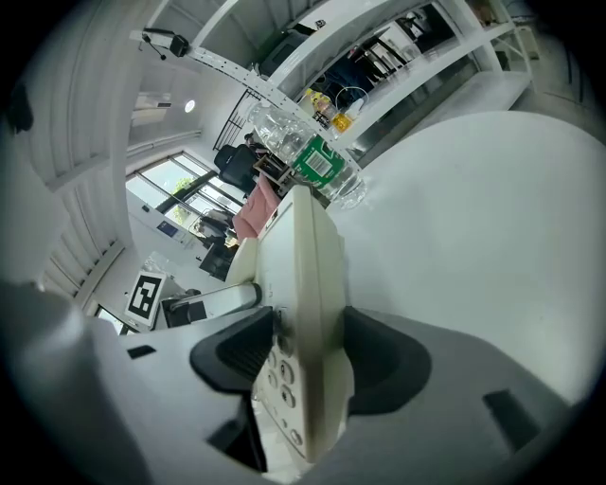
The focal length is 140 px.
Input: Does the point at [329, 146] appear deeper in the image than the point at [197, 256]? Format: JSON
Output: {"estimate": false}
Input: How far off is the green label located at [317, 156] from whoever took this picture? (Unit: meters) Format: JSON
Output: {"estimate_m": 0.17}
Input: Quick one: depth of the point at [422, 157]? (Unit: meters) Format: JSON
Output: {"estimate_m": 0.15}
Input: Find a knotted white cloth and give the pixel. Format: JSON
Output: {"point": null}
